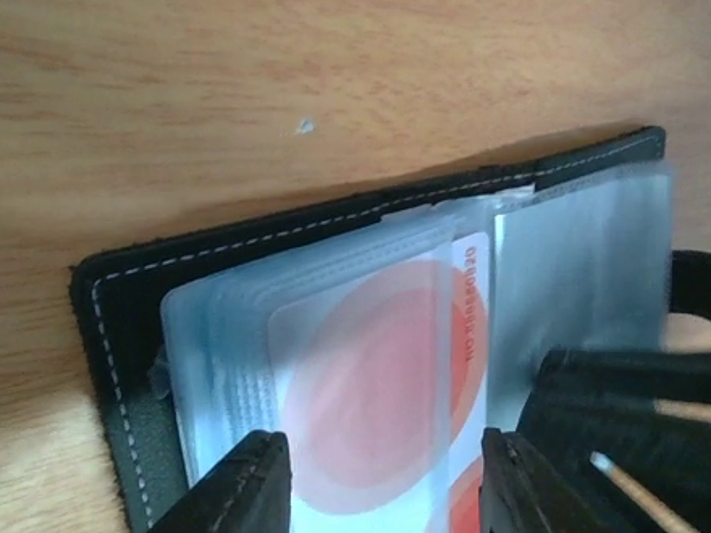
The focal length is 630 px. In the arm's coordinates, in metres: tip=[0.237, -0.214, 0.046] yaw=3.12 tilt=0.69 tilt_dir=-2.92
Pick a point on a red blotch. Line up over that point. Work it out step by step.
Red blotch: at (387, 385)
Going straight down, the gripper lands at: (309, 404)
Error right in the picture ~ 0.018 m
Error up in the picture ~ -0.003 m
Picture right, in the arm's axes = (cos(yaw), sin(yaw)) = (cos(3.12), sin(3.12)) = (-1.000, 0.022)
Picture up, in the arm's axes = (-sin(yaw), cos(yaw)) = (-0.022, -1.000)
Move = error right * picture right + error up * picture up = 0.018 * (-1.000, 0.022) + (-0.003) * (-0.022, -1.000) = (-0.018, 0.003) m
New position = tip + move = (0.237, -0.214) + (-0.018, 0.003) = (0.219, -0.211) m
Distance to move = sqrt((-0.018)**2 + 0.003**2) = 0.018 m
Lined up already (within 0.02 m)? 0.018 < 0.02, so yes
